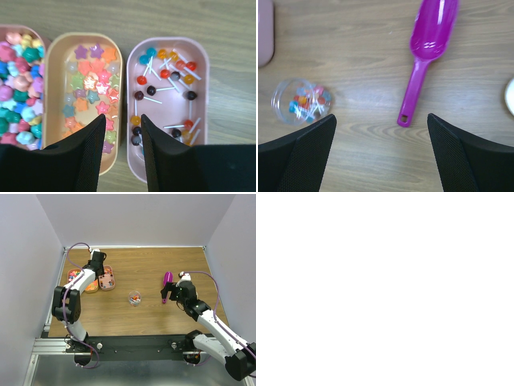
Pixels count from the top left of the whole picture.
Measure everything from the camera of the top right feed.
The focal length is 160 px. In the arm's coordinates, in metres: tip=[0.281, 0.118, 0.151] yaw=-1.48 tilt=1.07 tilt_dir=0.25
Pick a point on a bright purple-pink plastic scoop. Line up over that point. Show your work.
Bright purple-pink plastic scoop: pixel (428, 44)
Spot straight below the gripper: (402, 120)
Gap right in the image ≈ 0.048 m
Gap up in the image ≈ 0.128 m
Image right, in the arm's axes = (cos(yaw), sin(yaw)) = (cos(-1.48), sin(-1.48)) = (0.091, -0.996)
Image up, in the arm's axes = (-sin(yaw), cos(yaw)) = (0.996, 0.091)
Move = gap right × image right + gap up × image up = 0.048 × (0.091, -0.996) + 0.128 × (0.996, 0.091) = (0.132, -0.036) m
New position = tip + move = (0.281, 0.118) + (0.132, -0.036) = (0.413, 0.082) m
Length of the move = √(0.132² + (-0.036)²) = 0.137 m
Lined up to begin with (within 0.02 m)? 0.137 ≥ 0.02, so no
